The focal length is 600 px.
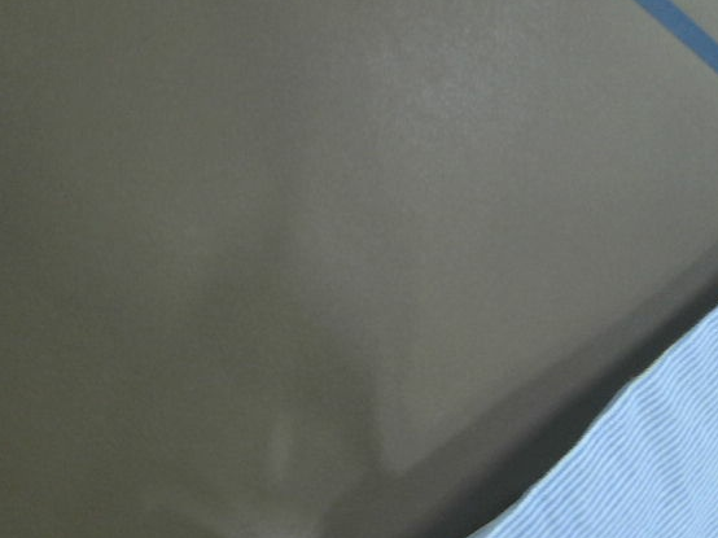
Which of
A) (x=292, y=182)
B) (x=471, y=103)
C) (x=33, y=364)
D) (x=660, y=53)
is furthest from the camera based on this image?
(x=660, y=53)

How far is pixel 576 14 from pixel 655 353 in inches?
4.52

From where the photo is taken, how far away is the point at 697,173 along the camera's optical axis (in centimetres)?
21.8

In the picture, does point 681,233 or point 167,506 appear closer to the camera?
point 167,506

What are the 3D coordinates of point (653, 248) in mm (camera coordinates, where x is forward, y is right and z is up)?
(207, 99, 7)

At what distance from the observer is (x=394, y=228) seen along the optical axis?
163mm

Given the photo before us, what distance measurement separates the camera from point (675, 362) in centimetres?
19.5

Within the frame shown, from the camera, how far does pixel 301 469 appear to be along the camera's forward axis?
150 millimetres

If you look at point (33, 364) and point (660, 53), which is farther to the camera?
point (660, 53)

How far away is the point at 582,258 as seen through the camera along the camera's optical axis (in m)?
0.192

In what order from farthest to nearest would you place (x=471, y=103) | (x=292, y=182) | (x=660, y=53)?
(x=660, y=53) → (x=471, y=103) → (x=292, y=182)

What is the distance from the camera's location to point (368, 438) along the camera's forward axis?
158 mm

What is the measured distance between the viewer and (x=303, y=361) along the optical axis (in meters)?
0.151

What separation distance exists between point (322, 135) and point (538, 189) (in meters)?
0.071

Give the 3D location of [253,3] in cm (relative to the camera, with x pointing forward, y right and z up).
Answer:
(14.8, -2.6, 6.5)

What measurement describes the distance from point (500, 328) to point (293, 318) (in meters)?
0.064

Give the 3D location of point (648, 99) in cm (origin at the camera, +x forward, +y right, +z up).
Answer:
(20.7, 9.7, 5.7)

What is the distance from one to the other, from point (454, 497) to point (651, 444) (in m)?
0.068

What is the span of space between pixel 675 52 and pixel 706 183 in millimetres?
47

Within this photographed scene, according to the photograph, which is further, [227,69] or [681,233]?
[681,233]

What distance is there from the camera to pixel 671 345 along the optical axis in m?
0.212

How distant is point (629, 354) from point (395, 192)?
0.101 metres

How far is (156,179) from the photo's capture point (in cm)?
13.7
